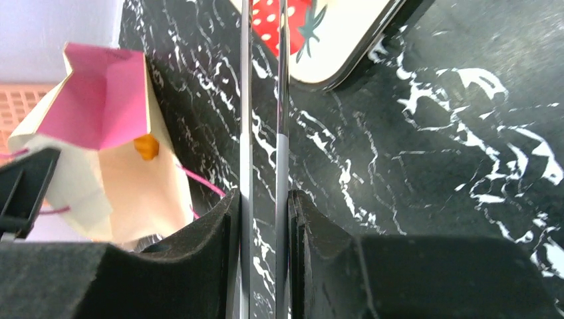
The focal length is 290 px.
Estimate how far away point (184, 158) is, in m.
0.463
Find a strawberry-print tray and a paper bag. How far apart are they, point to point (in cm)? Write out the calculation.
Strawberry-print tray: at (335, 26), depth ≈ 21.7 cm
Paper bag: at (120, 185), depth ≈ 38.1 cm
Offset in the image plane ≈ 28.8 cm
Depth offset = 38.1 - 21.7 = 16.4 cm
Total distance = √(offset in the image plane² + depth offset²) = √(28.8² + 16.4²) = 33.1 cm
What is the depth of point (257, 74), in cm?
29.8
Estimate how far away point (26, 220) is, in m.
0.287
